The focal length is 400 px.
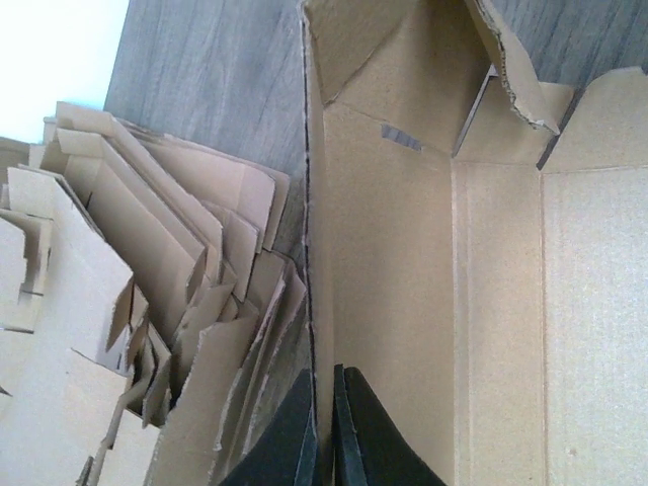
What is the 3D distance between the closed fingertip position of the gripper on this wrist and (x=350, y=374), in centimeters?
1.2

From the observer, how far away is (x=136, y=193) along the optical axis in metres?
0.374

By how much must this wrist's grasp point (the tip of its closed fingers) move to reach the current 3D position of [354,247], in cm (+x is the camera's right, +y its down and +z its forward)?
(1.0, -3.4, 6.0)

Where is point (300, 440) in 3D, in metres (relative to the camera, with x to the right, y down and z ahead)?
(-0.004, 0.030, 0.061)

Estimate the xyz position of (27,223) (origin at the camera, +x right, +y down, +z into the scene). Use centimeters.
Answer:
(-29.8, -2.3, 38.9)

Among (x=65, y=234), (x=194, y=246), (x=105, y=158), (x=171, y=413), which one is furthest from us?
(x=105, y=158)

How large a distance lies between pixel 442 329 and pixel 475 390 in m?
0.035

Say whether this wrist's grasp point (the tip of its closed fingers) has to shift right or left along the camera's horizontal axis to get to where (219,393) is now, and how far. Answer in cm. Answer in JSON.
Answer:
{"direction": "left", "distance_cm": 7.7}

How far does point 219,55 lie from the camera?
0.361 meters

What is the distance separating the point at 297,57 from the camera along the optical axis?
311 millimetres

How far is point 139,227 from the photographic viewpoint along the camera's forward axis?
1.233 feet

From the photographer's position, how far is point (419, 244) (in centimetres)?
18.8

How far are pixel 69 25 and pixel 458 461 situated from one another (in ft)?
1.858

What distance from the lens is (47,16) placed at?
42.9cm

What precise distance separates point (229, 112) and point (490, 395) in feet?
0.977

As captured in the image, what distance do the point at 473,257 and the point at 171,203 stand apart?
0.827ft

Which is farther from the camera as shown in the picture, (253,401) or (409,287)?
(253,401)

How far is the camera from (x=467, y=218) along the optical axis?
20.5 centimetres

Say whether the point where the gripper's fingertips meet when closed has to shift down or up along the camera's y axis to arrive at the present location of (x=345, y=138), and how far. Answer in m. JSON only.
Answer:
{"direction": "up", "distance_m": 0.077}

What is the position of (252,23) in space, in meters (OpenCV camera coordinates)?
(-0.065, -0.193, 0.340)

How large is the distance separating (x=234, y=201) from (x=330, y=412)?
0.895ft

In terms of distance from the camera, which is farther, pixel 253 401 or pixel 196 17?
pixel 196 17

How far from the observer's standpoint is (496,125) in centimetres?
18.4

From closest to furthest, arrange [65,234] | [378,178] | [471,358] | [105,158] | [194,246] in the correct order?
[378,178]
[471,358]
[194,246]
[65,234]
[105,158]

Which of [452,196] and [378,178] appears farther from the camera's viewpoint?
[452,196]

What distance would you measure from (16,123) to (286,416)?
0.530 metres

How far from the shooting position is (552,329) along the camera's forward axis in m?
0.187
